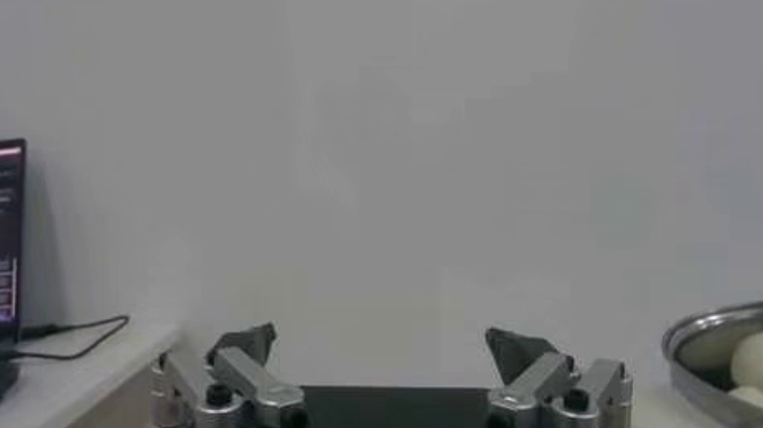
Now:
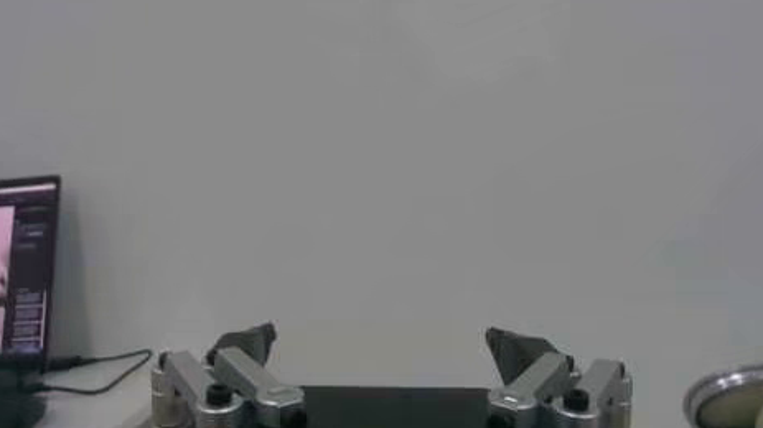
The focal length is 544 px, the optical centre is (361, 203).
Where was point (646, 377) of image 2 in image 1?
[626, 326]
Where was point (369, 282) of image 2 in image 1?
[349, 239]
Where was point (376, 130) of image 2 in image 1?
[352, 84]
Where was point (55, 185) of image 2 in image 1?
[20, 148]
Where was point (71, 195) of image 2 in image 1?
[38, 158]
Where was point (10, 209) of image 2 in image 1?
out of view
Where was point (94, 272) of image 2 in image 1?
[66, 238]
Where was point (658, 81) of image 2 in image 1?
[637, 27]
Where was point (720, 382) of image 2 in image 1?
[700, 323]
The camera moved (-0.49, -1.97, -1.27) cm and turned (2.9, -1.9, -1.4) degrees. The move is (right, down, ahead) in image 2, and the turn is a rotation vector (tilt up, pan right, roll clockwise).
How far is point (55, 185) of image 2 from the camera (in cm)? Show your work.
Match in image 1: (20, 148)
Lens distortion: small
Without the rotation = (20, 148) rotated by (-2.9, 1.9, 1.4) degrees = (47, 169)
Shift in y = 169 - 185 = -16 px
Pixels from centre = 169 - 203 = -34 px
Depth = (focal length * move down - pixels from centre * move ahead) / shift = (544 * (-1.97) - (-34) * (-1.27)) / (-16) = (-1071.68 - 43.18) / (-16) = -1114.86 / (-16) = 69.7 cm
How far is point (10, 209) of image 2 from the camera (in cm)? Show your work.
Match in image 1: out of view, so can't triangulate
Estimated depth ~ 70.3 cm
